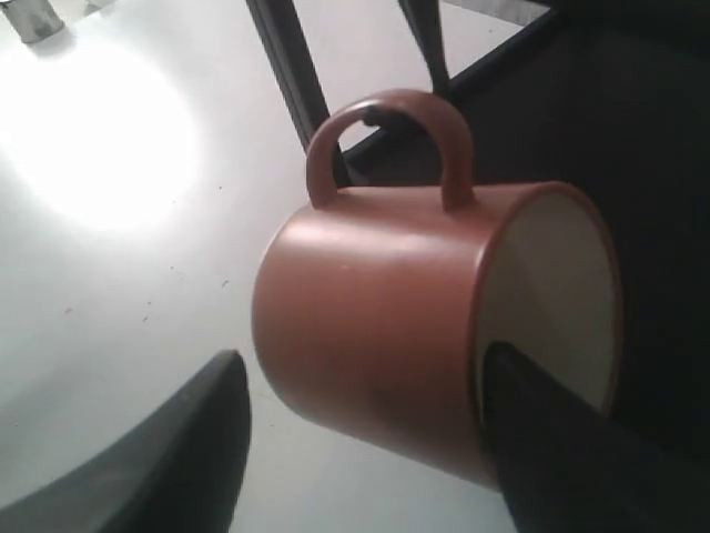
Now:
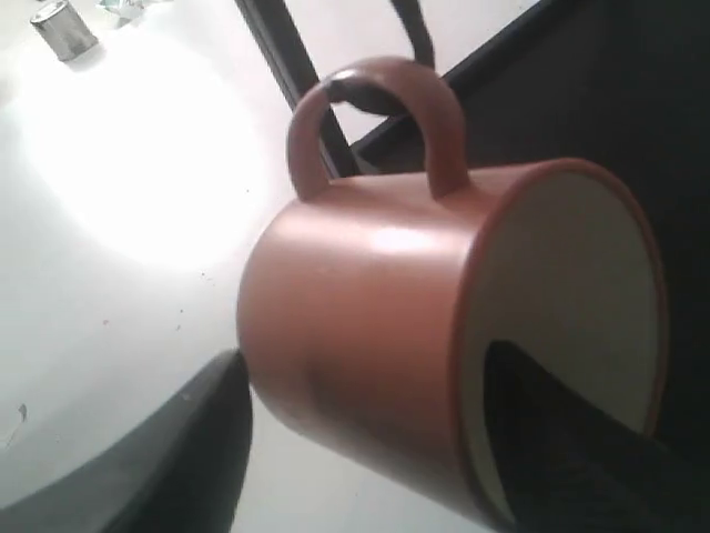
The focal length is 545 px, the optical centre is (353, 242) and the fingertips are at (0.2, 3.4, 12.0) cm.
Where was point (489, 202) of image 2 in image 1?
[494, 217]
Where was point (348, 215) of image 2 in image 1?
[366, 223]
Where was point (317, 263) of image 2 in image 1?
[338, 264]
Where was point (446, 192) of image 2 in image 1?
[455, 206]
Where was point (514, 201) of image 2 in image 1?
[516, 216]
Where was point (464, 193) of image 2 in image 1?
[470, 208]
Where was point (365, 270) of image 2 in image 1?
[387, 272]
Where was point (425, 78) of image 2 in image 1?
[444, 109]
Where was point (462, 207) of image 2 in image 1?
[470, 219]
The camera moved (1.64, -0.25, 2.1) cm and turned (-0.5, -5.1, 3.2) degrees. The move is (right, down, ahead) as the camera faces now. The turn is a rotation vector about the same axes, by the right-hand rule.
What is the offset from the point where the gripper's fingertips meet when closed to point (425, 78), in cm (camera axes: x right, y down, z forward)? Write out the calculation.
Same point in image 1: (444, 109)
Lens distortion: small
With the camera's turn undone = (444, 109) rotated by (0.5, 5.1, -3.2) degrees = (487, 95)
Parallax in x = 487 - 425 = 62 px
Pixels from centre = 487 - 353 = 134 px
Depth = (focal length * move right - pixels from centre * move ahead) / parallax = (545 * 1.64 - 134 * 2.1) / 62 = (893.8 - 281.4) / 62 = 612.4 / 62 = 9.9 cm
Right of the camera = (x - centre x) * depth / focal length = (425 - 353) * 9.9 / 545 = 1.3 cm
Down from the camera = (y - centre y) * depth / focal length = (78 - 242) * 9.9 / 545 = -3.0 cm
Offset = (right, down, depth) - fingertips = (1.3, -3.0, 9.9) - (0.2, 3.4, 12.0) = (1.1, -6.4, -2.1) cm
Between the fingers? no
